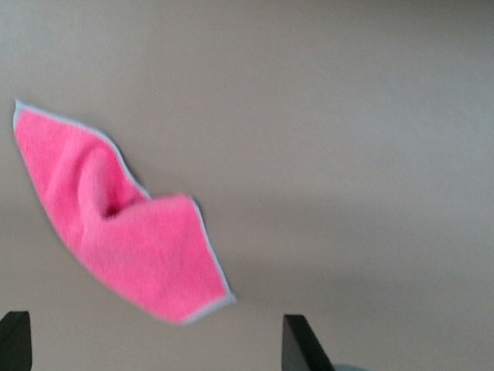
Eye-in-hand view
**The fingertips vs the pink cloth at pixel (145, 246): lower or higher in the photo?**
lower

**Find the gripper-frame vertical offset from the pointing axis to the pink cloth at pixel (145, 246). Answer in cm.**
down 5.0 centimetres

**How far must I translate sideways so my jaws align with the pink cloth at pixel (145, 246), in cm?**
left 3.0 centimetres

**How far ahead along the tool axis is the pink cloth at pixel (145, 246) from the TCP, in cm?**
26.5 centimetres

